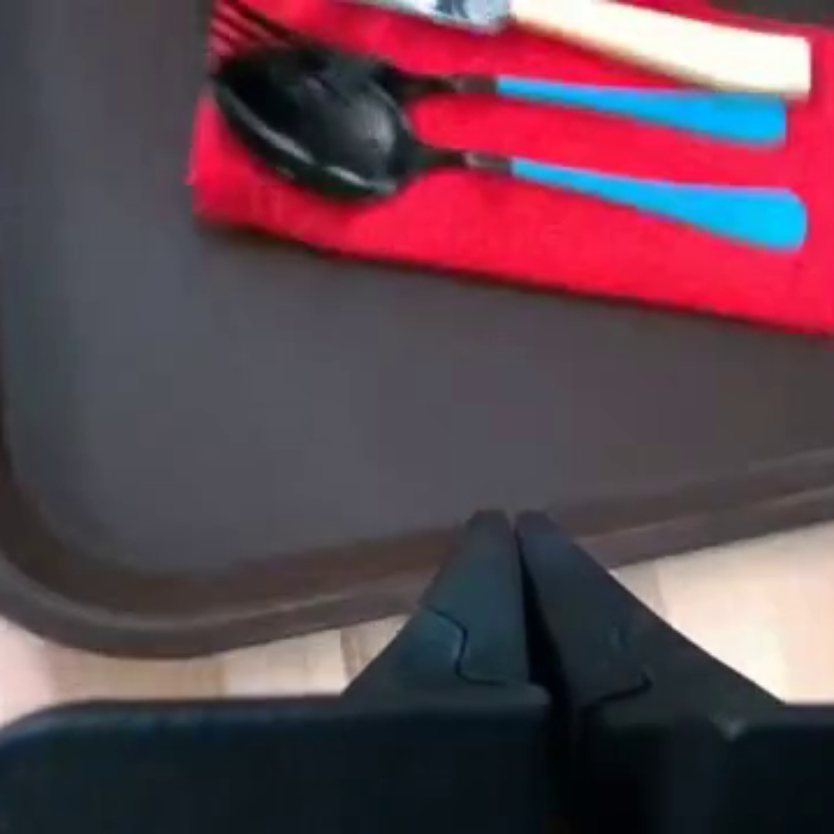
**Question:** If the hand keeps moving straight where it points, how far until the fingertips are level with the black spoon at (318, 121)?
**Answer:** 14.8 centimeters

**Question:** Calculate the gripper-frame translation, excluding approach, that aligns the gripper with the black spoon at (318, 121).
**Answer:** left by 5.3 centimeters, up by 6.4 centimeters

